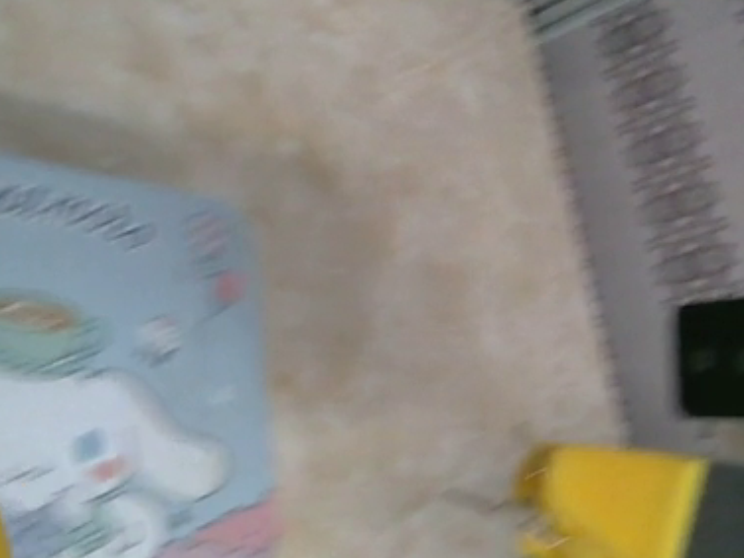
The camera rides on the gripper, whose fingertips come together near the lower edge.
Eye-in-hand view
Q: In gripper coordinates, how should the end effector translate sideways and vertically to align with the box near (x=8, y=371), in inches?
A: 4.0 inches to the left, 1.8 inches down
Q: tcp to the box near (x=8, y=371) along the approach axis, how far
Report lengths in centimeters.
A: 10.0 centimeters
